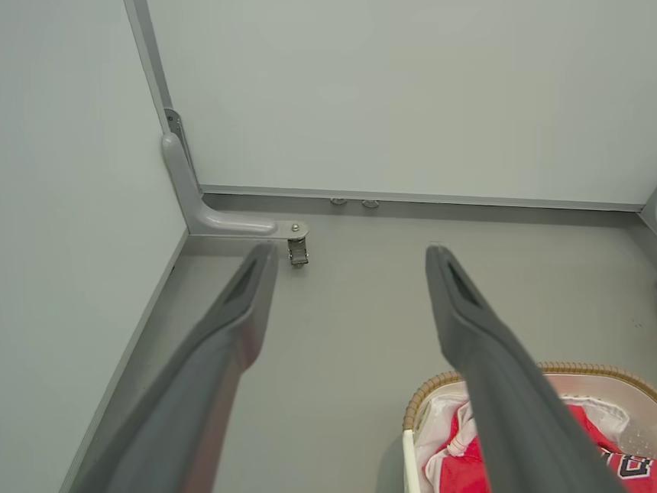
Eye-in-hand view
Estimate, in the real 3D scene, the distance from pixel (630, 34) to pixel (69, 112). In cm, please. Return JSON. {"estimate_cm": 76.2}
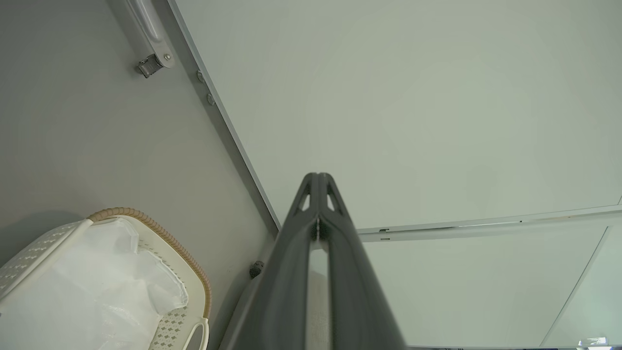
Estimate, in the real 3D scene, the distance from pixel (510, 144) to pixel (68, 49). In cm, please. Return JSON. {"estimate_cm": 101.1}
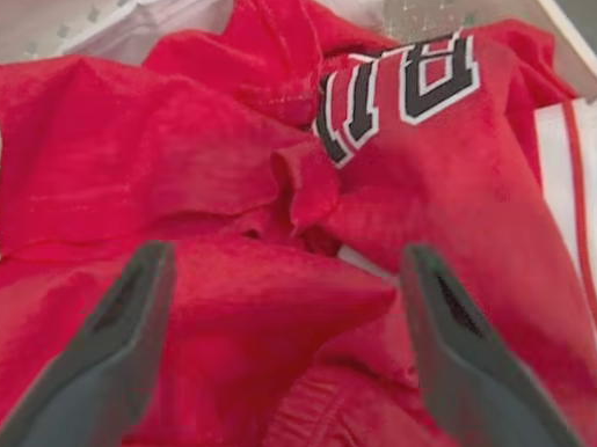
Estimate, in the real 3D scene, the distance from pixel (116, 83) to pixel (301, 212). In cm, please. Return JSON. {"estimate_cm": 7.6}
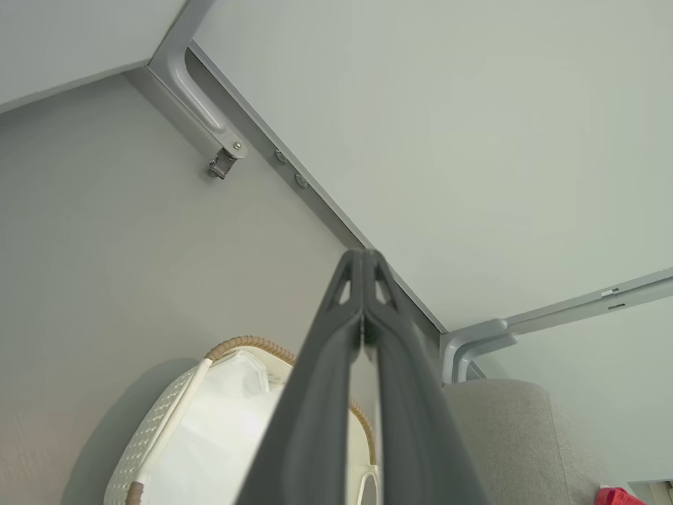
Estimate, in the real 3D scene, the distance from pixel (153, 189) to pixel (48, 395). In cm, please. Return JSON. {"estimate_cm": 31.6}
